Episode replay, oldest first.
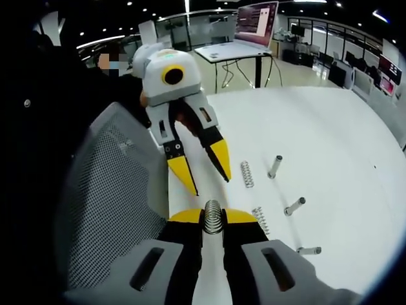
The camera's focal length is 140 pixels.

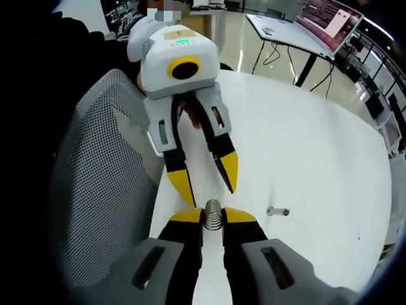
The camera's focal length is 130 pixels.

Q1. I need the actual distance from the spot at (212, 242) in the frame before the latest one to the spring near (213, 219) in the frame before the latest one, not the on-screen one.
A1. 11.4 centimeters.

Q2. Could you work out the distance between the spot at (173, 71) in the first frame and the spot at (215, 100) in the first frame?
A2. 35.2 centimeters.

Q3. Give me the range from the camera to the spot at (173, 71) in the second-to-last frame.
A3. 13.0 centimeters.

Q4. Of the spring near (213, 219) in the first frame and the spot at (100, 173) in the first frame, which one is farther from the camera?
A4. The spot at (100, 173) in the first frame.

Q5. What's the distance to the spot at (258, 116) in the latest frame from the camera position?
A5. 28.4 centimeters.

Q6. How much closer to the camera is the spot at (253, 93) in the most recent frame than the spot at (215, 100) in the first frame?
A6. 14.7 centimeters.

